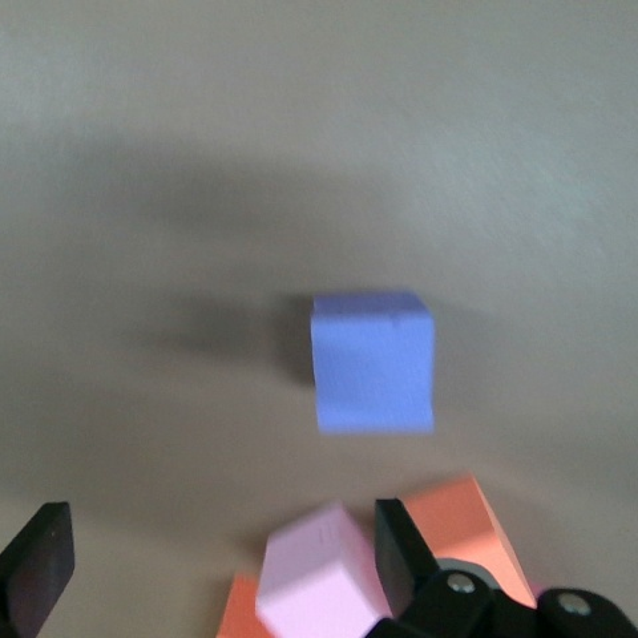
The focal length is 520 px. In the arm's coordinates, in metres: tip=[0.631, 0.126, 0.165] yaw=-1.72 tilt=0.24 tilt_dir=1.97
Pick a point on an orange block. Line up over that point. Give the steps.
Orange block: at (457, 524)
Spot straight below the gripper: (290, 355)
Gap right in the picture ≈ 0.101 m
Gap up in the picture ≈ -0.086 m
Picture right, in the arm's axes = (cos(yaw), sin(yaw)) = (cos(-1.72), sin(-1.72)) = (-0.149, -0.989)
Picture up, in the arm's axes = (-sin(yaw), cos(yaw)) = (0.989, -0.149)
Move = gap right × picture right + gap up × picture up = 0.101 × (-0.149, -0.989) + (-0.086) × (0.989, -0.149) = (-0.100, -0.087) m
Goal = tip + move = (0.631, 0.126) + (-0.100, -0.087) = (0.531, 0.039) m
Distance to move = √((-0.100)² + (-0.087)²) = 0.133 m
Lined up before moving (within 0.02 m)? 0.133 ≥ 0.02, so no
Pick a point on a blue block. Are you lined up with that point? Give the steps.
Blue block: at (371, 338)
Spot straight below the gripper: (290, 355)
Gap right in the picture ≈ 0.047 m
Gap up in the picture ≈ 0.030 m
Picture right, in the arm's axes = (cos(yaw), sin(yaw)) = (cos(-1.72), sin(-1.72)) = (-0.149, -0.989)
Picture up, in the arm's axes = (-sin(yaw), cos(yaw)) = (0.989, -0.149)
Move = gap right × picture right + gap up × picture up = 0.047 × (-0.149, -0.989) + 0.030 × (0.989, -0.149) = (0.023, -0.051) m
Goal = tip + move = (0.631, 0.126) + (0.023, -0.051) = (0.654, 0.075) m
Distance to move = √(0.023² + (-0.051)²) = 0.056 m
Lined up (within 0.02 m)? 0.056 ≥ 0.02, so no
